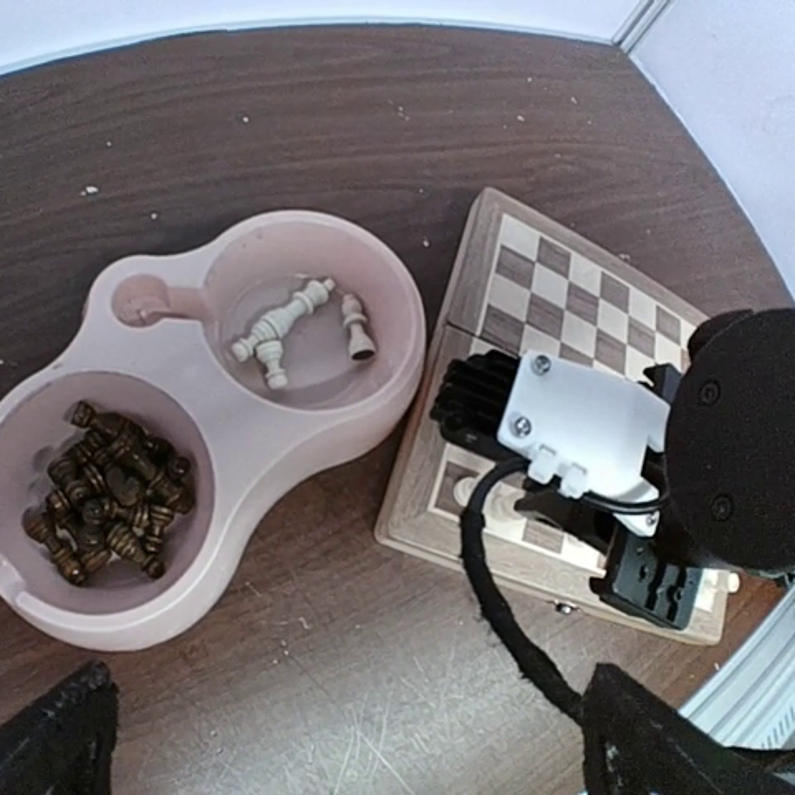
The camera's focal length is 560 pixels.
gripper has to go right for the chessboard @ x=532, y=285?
Yep

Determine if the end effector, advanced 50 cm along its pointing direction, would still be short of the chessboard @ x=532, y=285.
Nope

